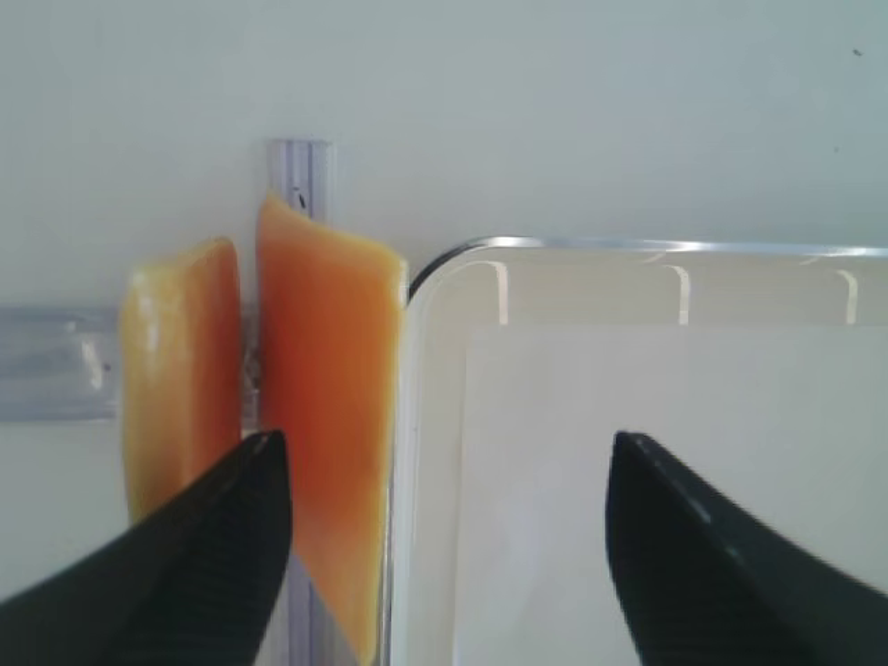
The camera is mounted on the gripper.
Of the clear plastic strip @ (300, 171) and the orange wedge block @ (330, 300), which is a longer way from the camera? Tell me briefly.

The clear plastic strip is deeper.

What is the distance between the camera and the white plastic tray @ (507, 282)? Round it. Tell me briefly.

About 0.22 m from the camera.

